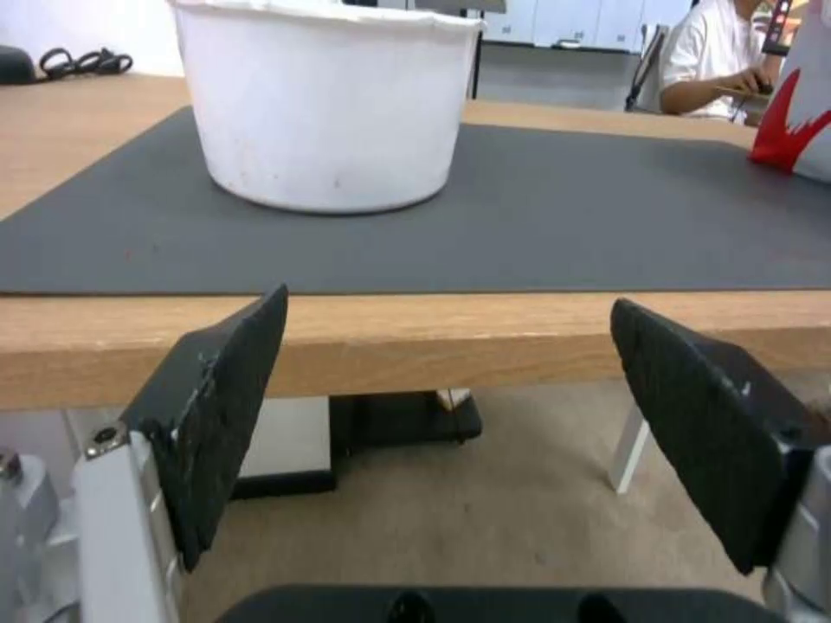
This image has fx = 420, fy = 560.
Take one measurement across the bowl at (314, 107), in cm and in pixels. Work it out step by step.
Physical size ≈ 18.8 cm
Opposite edges: (193, 107), (464, 107)
Apparent size = 464 - 193 = 271 px
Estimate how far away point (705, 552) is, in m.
1.087
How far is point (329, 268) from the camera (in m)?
0.242
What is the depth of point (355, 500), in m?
1.114
